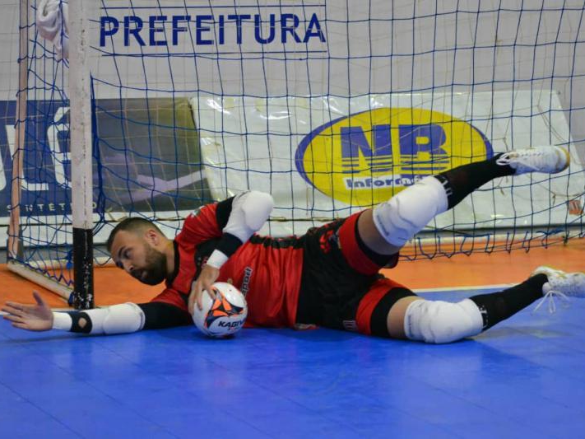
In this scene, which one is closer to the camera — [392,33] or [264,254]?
[264,254]

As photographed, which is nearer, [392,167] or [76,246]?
[76,246]

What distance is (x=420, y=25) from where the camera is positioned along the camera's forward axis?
15513 mm

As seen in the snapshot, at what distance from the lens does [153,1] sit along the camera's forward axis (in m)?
14.5

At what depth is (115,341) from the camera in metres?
7.34

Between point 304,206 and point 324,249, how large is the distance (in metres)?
6.18

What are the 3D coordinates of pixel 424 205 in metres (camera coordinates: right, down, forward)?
(0.58, -0.06, 6.79)

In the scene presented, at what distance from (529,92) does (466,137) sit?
1100mm

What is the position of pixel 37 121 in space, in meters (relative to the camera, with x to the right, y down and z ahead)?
(-1.99, -0.76, 12.10)

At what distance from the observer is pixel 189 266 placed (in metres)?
7.61

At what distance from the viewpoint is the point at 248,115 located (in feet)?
46.3

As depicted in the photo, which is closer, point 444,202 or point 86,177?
point 444,202

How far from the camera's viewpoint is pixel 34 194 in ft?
42.4

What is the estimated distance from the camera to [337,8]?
15.1 m

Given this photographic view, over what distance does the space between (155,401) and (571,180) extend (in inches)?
368

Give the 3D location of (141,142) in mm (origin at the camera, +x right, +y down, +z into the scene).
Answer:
(-1350, -689, 13832)

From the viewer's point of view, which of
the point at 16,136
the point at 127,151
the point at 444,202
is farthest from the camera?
the point at 127,151

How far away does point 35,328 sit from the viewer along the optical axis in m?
6.96

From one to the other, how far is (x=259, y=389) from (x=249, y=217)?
4.28 feet

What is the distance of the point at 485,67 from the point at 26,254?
5.96 meters

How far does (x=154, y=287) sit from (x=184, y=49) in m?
5.36

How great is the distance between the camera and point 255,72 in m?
15.1

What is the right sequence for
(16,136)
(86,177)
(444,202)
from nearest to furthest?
(444,202) → (86,177) → (16,136)
